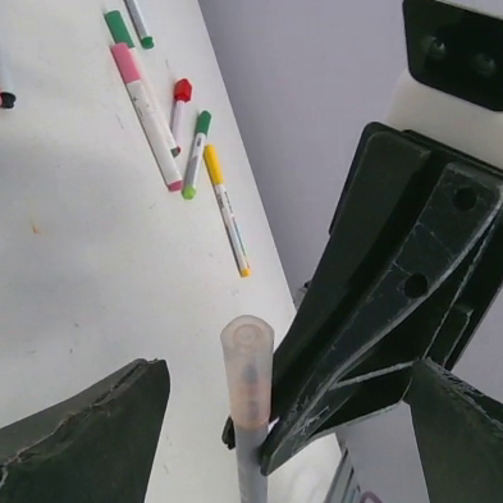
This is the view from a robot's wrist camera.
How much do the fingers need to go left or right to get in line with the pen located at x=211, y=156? 3.1 inches to the left.
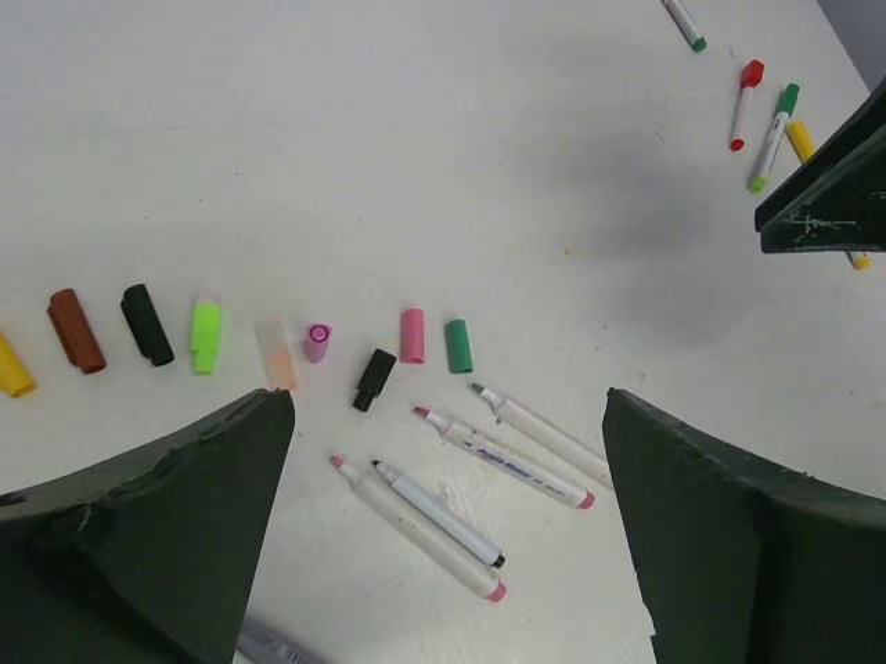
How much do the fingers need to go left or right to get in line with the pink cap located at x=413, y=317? 0.7 inches to the left.
